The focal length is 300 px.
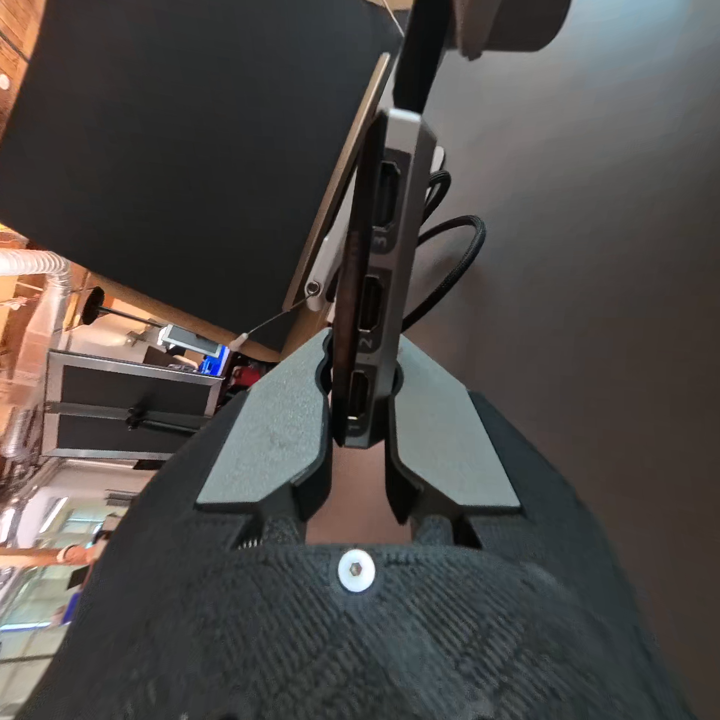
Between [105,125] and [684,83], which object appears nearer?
[684,83]

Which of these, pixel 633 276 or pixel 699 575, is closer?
pixel 699 575

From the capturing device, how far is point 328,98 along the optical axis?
24.5cm

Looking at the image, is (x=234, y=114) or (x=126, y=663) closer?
(x=126, y=663)

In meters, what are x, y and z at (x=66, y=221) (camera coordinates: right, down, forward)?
(-0.287, -0.136, 0.295)

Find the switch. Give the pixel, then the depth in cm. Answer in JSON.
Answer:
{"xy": [383, 280], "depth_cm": 8.1}

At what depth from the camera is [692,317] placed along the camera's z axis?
4.67 inches

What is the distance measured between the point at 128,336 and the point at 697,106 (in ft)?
20.248

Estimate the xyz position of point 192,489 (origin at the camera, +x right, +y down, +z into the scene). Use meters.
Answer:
(-0.037, 0.028, 0.066)

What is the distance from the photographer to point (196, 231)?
26.3cm

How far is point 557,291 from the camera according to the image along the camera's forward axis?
169mm

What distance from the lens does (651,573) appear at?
10.6cm

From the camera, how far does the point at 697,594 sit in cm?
9.7

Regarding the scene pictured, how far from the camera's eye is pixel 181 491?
66 millimetres

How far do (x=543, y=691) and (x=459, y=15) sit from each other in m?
0.120

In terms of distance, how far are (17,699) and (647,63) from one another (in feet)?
24.756

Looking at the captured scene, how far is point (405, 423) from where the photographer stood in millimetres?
83

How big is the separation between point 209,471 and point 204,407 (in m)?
0.734
